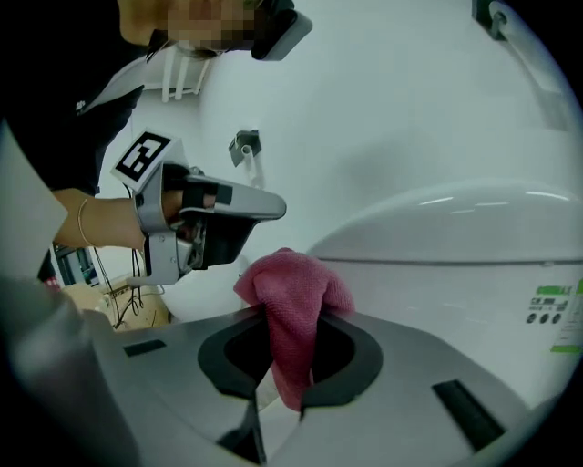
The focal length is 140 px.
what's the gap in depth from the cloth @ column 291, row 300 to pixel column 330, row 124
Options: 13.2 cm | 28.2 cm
28.2 cm
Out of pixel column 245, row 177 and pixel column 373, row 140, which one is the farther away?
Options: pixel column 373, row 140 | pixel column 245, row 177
pixel column 245, row 177
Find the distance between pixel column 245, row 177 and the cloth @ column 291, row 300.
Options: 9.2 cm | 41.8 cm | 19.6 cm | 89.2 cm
89.2 cm
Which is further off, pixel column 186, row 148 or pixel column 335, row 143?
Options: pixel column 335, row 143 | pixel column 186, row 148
pixel column 186, row 148
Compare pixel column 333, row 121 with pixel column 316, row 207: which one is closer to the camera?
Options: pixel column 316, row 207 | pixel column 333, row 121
pixel column 333, row 121
